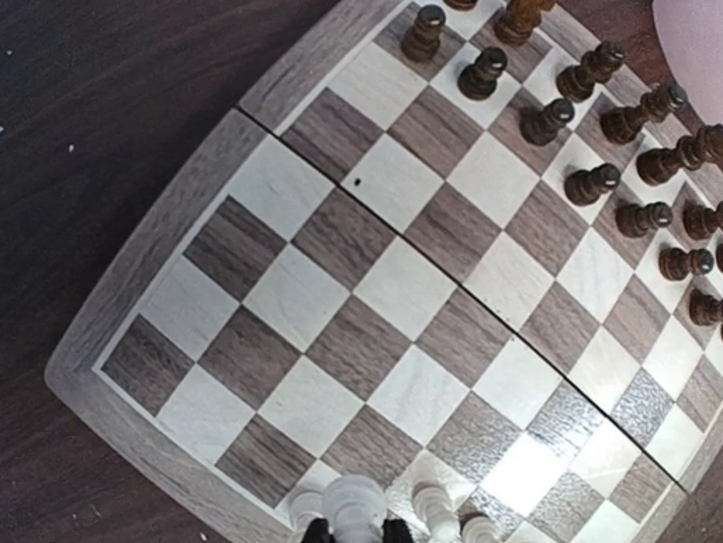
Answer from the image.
> Please give distance of the spot at (277, 490) from the spot at (640, 87). Give it in mm. No need to be exact. Say it as you would aloud.
Two hundred fifty millimetres.
> Of the spot at (481, 165) and the spot at (692, 118), which is a longer way from the camera?
The spot at (692, 118).
> How far from the camera would you say the spot at (640, 87) is? Give it in mm. No need to be exact. Say it as you would aloud.
One hundred ninety-seven millimetres.
> is the spot at (277, 490) closer than 300 millimetres to the camera
True or false?
True.
